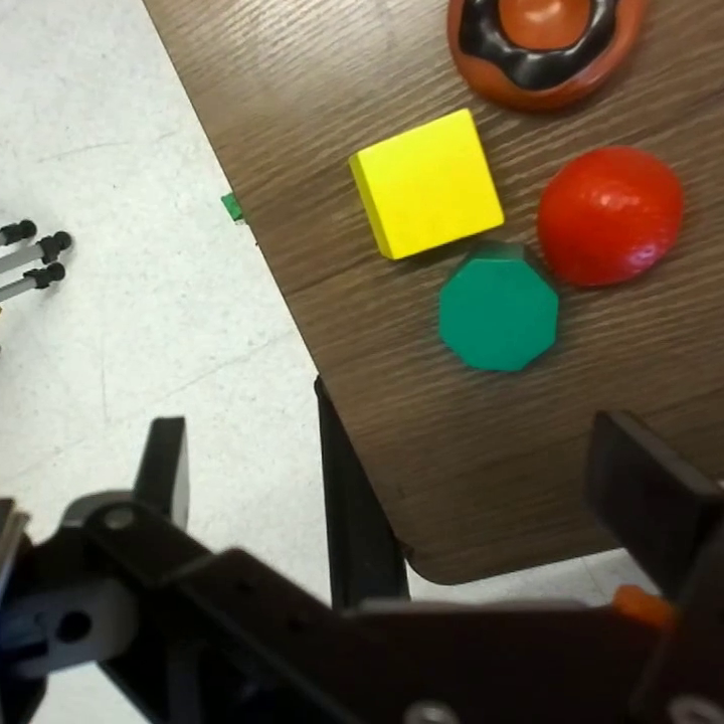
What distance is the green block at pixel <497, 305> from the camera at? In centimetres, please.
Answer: 24.2 centimetres.
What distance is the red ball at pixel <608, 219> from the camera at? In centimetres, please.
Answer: 22.8 centimetres.
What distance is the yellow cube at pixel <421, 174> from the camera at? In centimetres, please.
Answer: 25.0 centimetres.
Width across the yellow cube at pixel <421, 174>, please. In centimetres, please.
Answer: 4.3 centimetres.
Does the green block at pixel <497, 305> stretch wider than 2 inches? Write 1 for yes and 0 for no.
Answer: 0
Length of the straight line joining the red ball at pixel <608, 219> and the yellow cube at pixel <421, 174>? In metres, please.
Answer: 0.061 metres.
